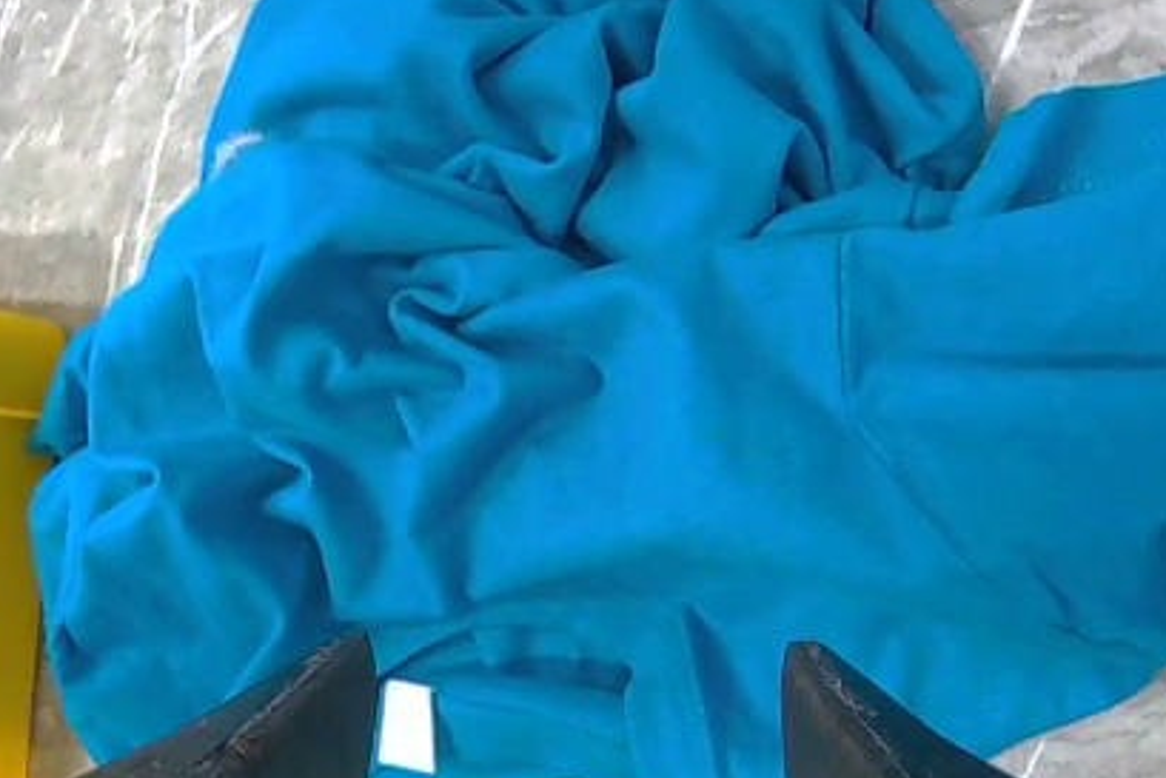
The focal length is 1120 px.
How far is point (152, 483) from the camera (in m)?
0.32
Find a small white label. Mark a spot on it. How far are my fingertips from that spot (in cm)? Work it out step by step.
Where the fingertips would meet: pixel (572, 666), depth ≈ 14.9 cm
Small white label: pixel (409, 730), depth ≈ 32.5 cm
Ahead = object depth - fingertip depth = 32.5 - 14.9 = 17.6 cm
Right of the fingertips ≈ -5.4 cm
Down from the fingertips ≈ 4.1 cm
Distance = √(ahead² + right² + down²) = √(17.6² + (-5.4)² + 4.1²) = 18.9 cm
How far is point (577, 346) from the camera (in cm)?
27.0
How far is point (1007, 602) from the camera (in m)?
0.21
